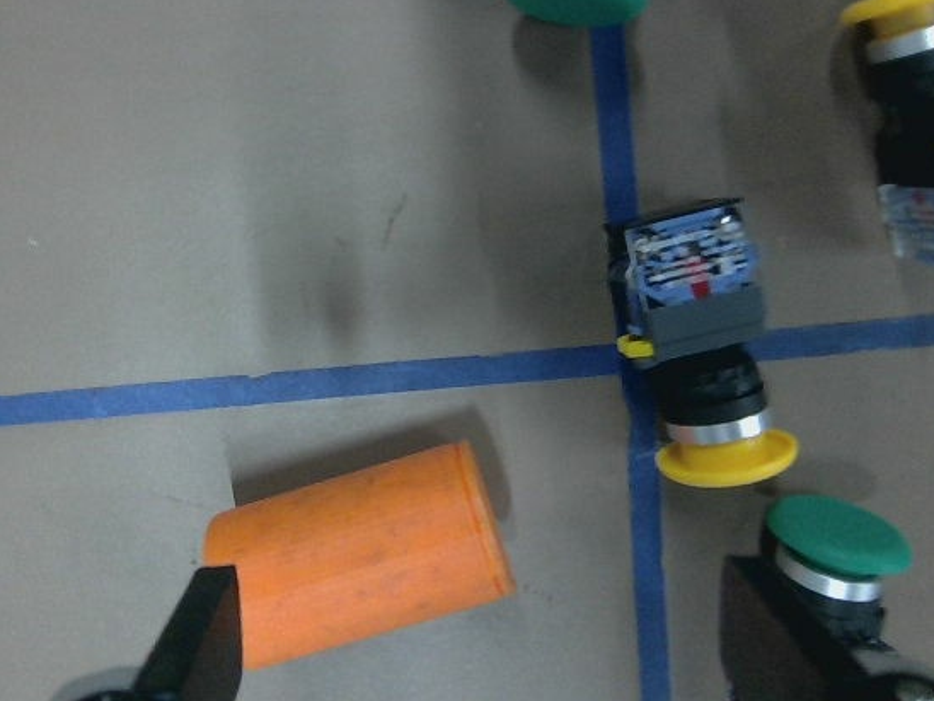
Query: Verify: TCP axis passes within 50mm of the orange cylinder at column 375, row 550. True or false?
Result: true
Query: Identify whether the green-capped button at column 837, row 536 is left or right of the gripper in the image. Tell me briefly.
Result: Right, judging by the image.
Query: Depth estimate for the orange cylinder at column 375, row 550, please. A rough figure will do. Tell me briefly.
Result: Looks like 212mm.
